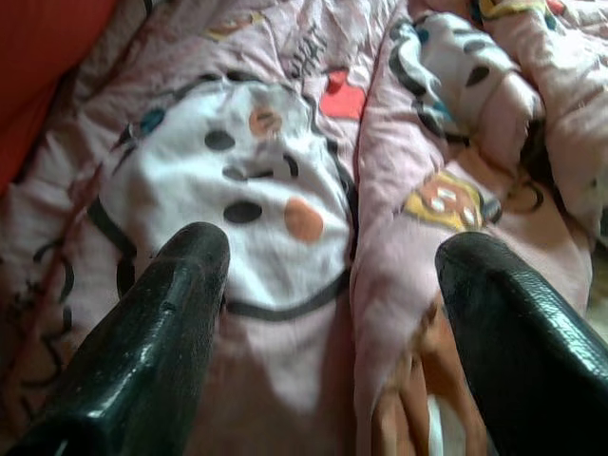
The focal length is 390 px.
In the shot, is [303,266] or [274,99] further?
[274,99]

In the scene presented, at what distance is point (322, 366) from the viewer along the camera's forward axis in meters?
0.208

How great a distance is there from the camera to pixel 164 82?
0.295 metres

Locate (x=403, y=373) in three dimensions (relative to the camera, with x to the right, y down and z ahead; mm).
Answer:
(45, 68, 177)

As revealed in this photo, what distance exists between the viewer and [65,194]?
0.846 ft

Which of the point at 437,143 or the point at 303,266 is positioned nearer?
the point at 303,266

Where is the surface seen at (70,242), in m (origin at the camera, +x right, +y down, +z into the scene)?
(-0.142, 0.009, 0.228)

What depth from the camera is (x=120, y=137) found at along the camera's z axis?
276 millimetres

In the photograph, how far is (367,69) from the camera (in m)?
0.347

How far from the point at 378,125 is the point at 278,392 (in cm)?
21.3

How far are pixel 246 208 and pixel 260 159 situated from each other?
0.042 m

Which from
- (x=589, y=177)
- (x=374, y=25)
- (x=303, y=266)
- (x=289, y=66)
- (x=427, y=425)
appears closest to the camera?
(x=427, y=425)

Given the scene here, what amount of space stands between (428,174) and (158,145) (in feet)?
0.606

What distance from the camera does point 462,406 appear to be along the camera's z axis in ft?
0.681

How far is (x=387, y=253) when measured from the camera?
218 millimetres

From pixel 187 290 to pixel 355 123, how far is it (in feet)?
0.880

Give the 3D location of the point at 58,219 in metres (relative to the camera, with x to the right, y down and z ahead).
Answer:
(-0.164, -0.005, 0.250)

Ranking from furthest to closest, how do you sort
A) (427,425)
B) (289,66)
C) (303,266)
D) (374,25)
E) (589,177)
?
(374,25)
(289,66)
(589,177)
(303,266)
(427,425)

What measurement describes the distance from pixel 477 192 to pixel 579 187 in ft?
0.236

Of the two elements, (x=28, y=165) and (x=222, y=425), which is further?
(x=28, y=165)

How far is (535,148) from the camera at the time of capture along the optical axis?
11.71 inches

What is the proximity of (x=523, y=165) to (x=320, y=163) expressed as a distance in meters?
0.171

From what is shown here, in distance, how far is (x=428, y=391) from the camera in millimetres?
210
